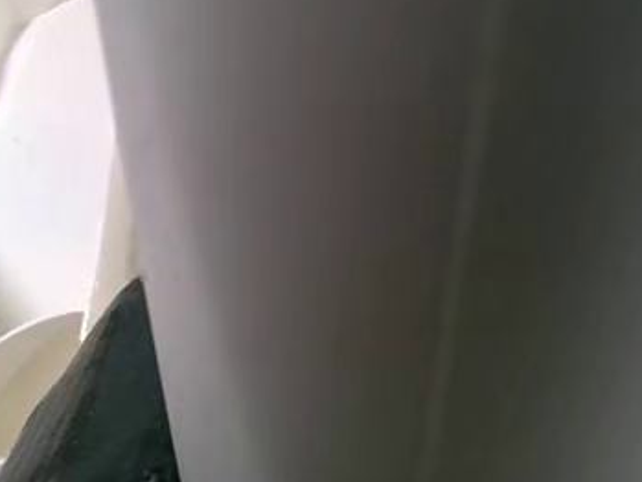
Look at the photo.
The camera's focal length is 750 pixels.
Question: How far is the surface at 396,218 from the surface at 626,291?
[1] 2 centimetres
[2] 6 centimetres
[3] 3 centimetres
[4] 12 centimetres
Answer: 1

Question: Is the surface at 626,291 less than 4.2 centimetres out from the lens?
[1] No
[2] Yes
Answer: 1

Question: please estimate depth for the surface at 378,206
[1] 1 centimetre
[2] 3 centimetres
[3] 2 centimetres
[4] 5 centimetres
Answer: 4

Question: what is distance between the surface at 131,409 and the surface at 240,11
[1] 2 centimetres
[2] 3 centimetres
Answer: 2

